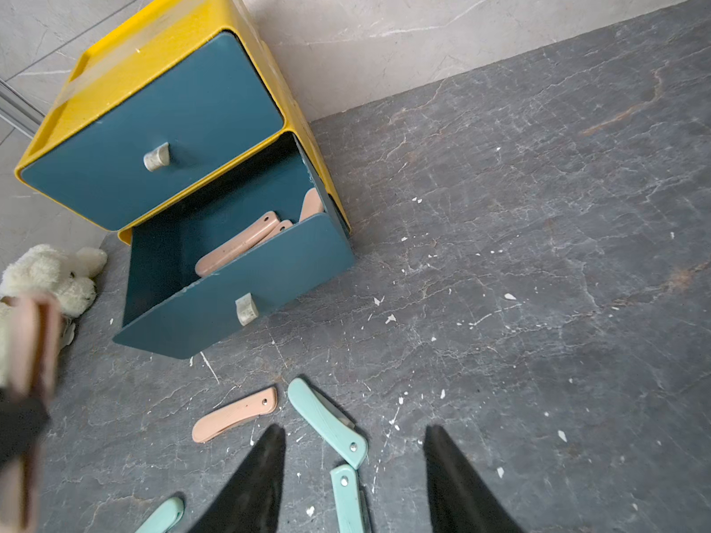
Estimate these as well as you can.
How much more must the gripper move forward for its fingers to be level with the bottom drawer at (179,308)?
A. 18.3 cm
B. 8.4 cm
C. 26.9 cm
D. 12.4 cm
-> D
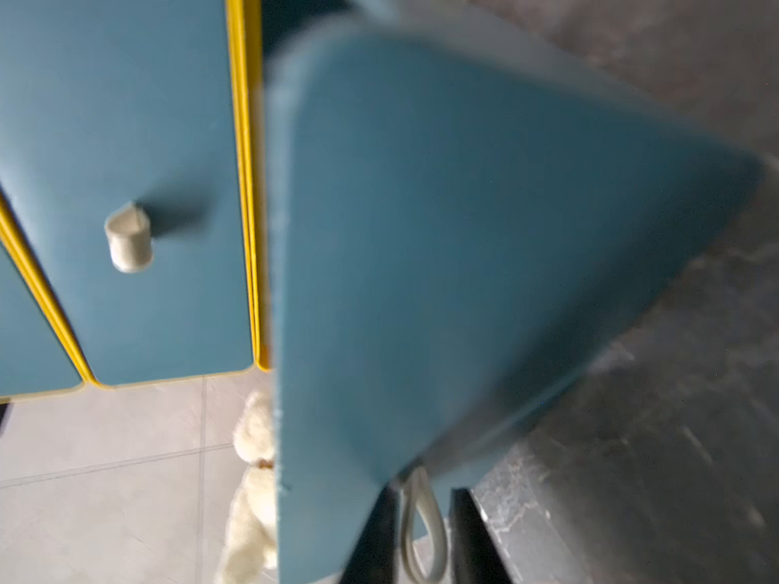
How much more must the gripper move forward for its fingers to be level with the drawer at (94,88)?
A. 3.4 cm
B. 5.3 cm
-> B
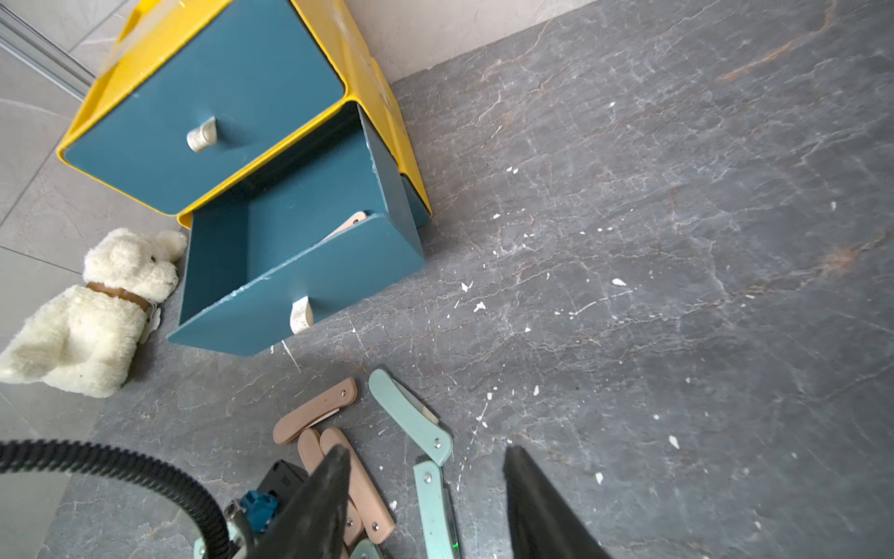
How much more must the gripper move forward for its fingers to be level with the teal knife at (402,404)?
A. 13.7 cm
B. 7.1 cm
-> A
